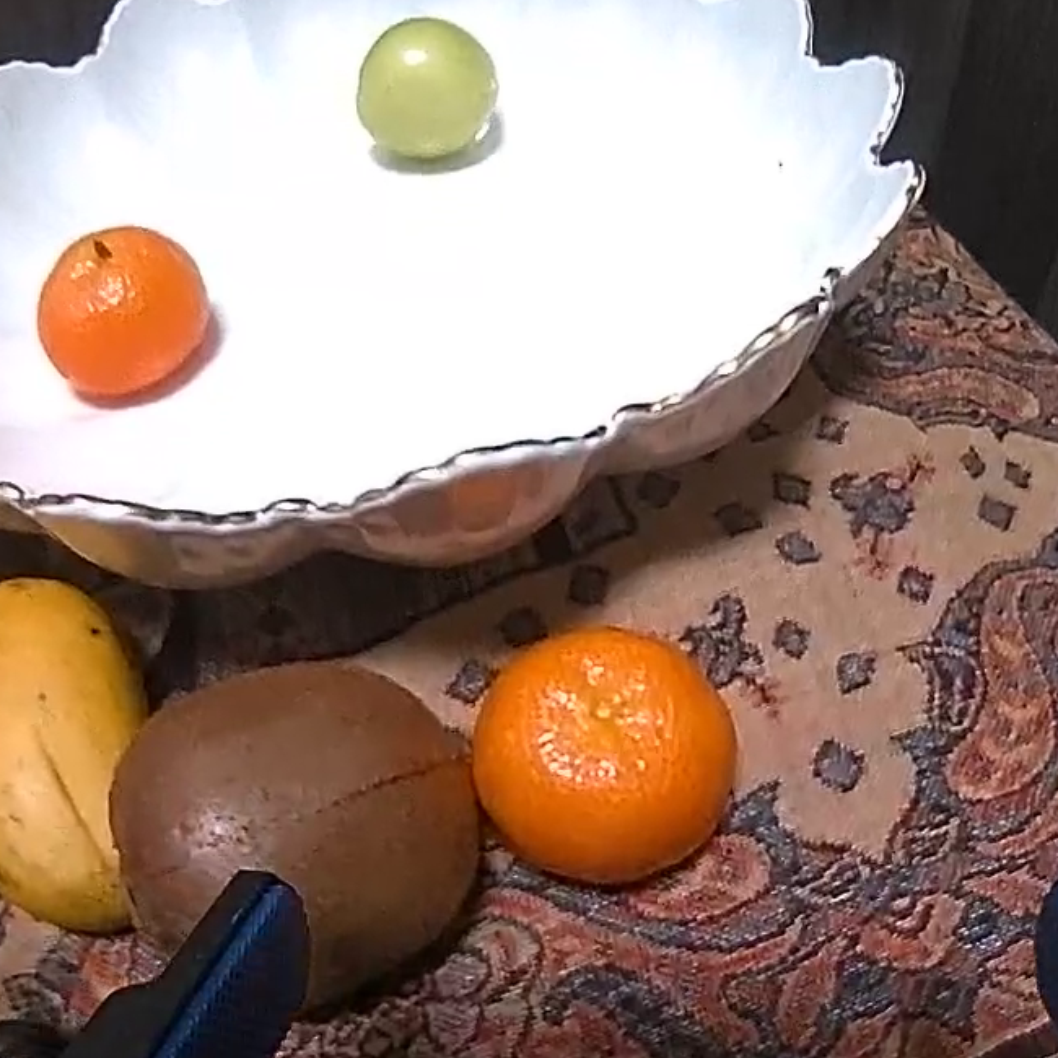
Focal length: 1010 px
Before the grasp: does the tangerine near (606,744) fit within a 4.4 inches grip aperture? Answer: Yes.
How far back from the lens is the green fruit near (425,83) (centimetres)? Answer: Roughly 27.8 centimetres.
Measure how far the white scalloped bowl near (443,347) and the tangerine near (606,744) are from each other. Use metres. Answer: Roughly 0.141 metres.
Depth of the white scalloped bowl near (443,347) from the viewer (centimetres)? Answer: Roughly 25.7 centimetres.
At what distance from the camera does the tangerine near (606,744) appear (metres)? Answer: Roughly 0.162 metres.
